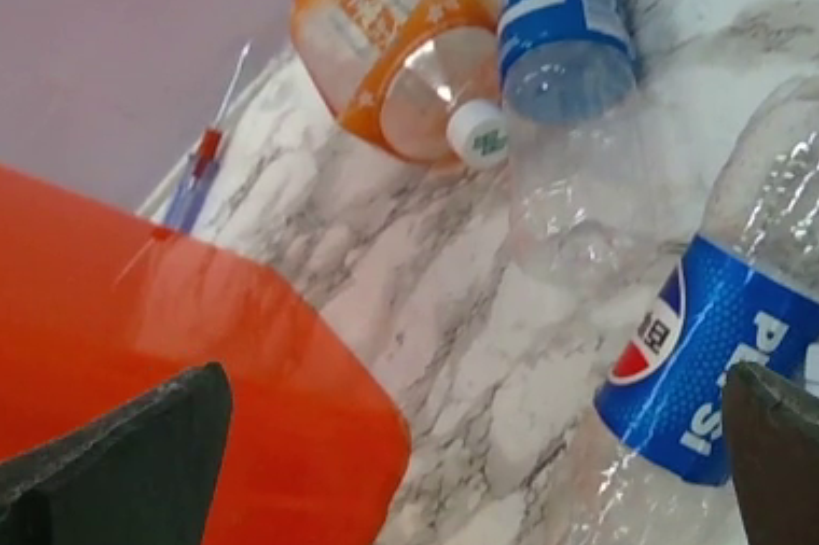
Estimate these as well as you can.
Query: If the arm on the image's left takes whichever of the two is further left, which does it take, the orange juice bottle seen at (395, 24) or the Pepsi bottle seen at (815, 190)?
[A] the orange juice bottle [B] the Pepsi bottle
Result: A
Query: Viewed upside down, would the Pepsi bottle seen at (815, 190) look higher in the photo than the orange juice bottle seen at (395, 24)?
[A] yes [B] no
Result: A
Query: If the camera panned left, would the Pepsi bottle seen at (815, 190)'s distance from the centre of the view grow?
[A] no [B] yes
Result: B
